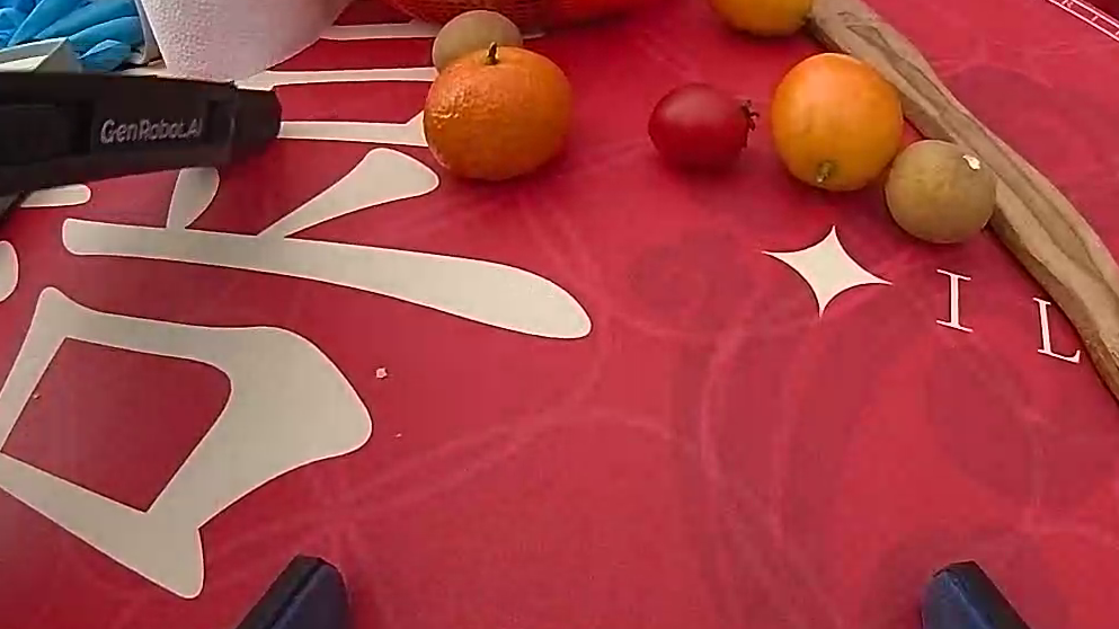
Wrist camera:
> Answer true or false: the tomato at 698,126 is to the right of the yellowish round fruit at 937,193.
false
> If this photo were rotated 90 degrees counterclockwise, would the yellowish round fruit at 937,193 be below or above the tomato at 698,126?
above
